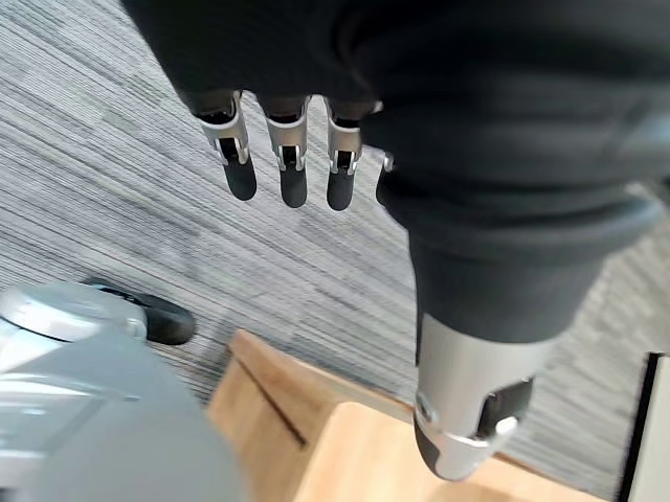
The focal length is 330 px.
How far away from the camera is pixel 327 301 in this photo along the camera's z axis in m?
0.653

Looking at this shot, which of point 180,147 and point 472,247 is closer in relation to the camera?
point 472,247

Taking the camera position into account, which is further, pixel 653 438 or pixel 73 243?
pixel 653 438

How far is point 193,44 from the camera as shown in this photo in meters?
0.068

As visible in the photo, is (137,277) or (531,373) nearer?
(531,373)

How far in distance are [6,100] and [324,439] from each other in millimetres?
652

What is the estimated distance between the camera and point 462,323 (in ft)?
0.228

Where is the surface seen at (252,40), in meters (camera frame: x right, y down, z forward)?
(-0.017, -0.044, 0.063)

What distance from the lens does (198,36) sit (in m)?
0.065

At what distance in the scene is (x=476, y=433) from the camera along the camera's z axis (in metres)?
0.080

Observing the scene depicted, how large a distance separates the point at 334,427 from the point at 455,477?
147mm

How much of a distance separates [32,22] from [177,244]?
390 millimetres

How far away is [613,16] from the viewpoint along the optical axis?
3.9 cm

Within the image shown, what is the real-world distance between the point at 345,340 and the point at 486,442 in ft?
1.953

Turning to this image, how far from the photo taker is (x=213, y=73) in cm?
7.6

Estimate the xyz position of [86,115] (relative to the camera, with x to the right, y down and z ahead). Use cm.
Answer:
(-39.8, -24.1, 51.0)

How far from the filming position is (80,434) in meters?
0.129

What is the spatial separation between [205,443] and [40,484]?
7.2 cm

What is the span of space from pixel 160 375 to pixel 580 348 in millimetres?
1148

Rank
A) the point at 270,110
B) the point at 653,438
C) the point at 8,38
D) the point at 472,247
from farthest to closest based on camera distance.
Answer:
1. the point at 653,438
2. the point at 8,38
3. the point at 270,110
4. the point at 472,247

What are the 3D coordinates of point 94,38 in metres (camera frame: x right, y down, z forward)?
(-0.391, -0.367, 0.514)

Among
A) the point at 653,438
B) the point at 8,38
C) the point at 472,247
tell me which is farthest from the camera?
the point at 653,438

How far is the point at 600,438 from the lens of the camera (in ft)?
3.420
